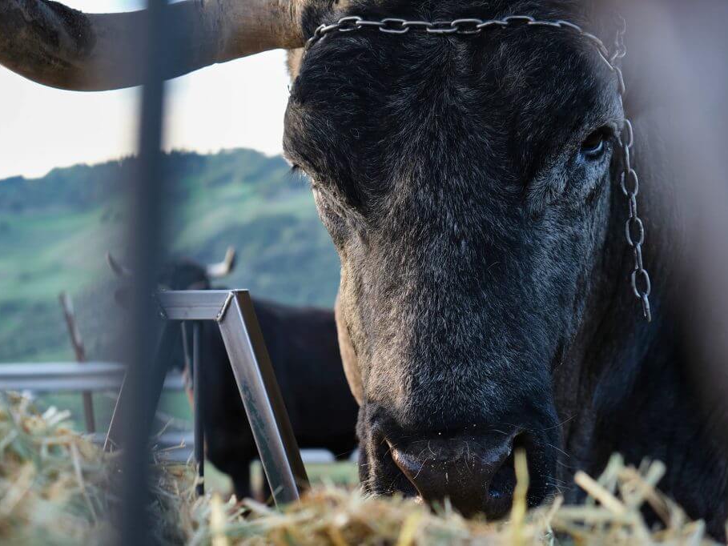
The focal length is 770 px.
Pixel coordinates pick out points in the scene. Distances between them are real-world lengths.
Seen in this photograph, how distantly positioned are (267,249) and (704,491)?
11285mm

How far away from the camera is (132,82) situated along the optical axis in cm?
105

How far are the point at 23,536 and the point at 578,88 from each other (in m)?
1.87

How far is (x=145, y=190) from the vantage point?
925mm

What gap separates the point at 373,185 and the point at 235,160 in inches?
440

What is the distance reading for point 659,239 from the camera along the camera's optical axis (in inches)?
113

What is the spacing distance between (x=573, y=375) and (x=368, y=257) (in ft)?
3.36

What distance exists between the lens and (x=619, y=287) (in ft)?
9.51

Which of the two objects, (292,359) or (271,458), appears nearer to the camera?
(271,458)

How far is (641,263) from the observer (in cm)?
263

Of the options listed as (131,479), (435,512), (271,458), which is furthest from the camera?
(271,458)

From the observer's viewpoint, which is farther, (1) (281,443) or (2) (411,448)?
(1) (281,443)

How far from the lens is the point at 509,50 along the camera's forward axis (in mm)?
2256

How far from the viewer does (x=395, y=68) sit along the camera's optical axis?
2269mm

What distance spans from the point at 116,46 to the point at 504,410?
69.8 inches

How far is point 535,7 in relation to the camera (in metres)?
2.38

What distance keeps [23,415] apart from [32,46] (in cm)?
149

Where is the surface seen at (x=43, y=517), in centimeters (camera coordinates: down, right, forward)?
(32, -42, 101)

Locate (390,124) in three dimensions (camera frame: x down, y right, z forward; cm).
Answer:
(-43, 8, 220)

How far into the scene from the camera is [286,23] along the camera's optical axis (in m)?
2.81

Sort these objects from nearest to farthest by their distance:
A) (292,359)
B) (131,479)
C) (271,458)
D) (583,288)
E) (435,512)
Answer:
(131,479)
(435,512)
(271,458)
(583,288)
(292,359)

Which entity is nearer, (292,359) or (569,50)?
(569,50)

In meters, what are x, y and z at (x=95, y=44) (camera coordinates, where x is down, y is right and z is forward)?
(-0.76, -0.89, 2.55)
